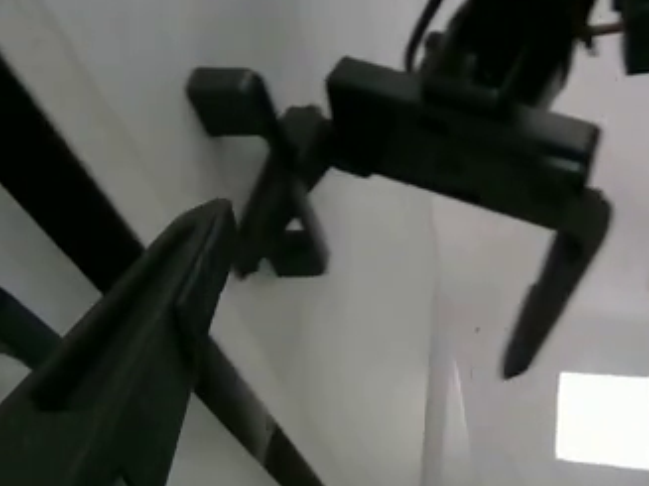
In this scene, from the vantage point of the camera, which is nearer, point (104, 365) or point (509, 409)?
point (104, 365)

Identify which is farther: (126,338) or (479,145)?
(479,145)

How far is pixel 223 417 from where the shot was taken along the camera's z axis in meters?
0.36

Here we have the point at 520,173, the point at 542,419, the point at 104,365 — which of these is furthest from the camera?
the point at 542,419

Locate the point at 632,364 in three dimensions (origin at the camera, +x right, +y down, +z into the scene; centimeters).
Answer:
(40.1, 15.9, 79.0)

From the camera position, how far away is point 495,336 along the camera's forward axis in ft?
2.85

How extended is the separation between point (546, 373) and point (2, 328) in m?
0.74

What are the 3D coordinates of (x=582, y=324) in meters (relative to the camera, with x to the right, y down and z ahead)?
(0.351, 0.111, 0.838)

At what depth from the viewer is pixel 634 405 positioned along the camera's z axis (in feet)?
2.50

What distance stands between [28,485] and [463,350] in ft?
2.71

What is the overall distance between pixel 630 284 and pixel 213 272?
0.86 metres

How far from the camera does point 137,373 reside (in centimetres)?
9.5

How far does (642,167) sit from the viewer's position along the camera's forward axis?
0.95 metres

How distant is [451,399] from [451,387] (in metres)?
0.02

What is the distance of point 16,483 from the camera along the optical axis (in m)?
0.08

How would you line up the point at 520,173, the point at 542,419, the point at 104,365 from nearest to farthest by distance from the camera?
the point at 104,365, the point at 520,173, the point at 542,419

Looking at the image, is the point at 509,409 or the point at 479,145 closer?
the point at 479,145

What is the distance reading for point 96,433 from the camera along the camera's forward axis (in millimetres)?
86

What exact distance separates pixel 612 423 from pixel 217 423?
0.59 meters

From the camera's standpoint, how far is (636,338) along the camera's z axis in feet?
2.65

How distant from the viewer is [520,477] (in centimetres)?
75.7

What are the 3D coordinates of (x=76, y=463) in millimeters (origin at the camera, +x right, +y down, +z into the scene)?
(-29, 26, 81)
